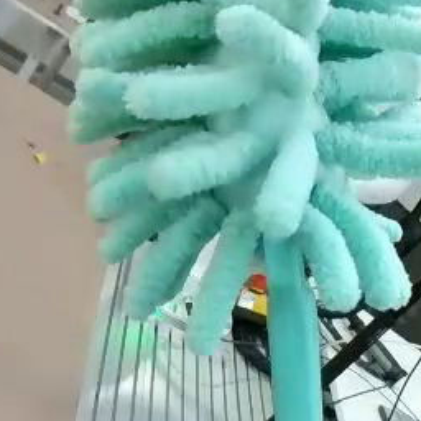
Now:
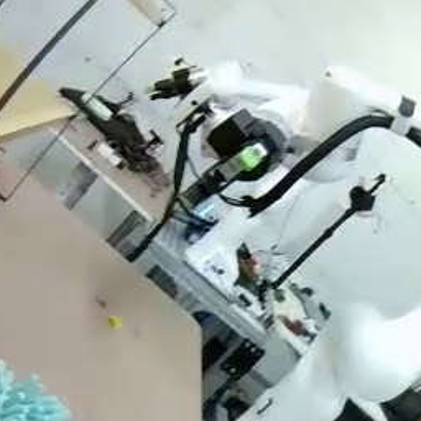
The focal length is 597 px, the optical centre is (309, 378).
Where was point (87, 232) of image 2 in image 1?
[27, 88]
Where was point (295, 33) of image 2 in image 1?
out of view
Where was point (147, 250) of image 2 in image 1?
hidden
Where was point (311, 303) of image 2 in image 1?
hidden
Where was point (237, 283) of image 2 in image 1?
hidden
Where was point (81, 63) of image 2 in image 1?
out of view
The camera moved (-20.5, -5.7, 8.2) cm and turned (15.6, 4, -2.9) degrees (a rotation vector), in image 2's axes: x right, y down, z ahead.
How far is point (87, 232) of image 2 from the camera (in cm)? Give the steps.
Match in image 1: (27, 88)
Lens distortion: too large to triangulate
Depth ≈ 94.2 cm
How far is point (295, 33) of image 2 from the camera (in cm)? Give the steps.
Match in image 1: out of view, so can't triangulate
Depth ≈ 310.2 cm
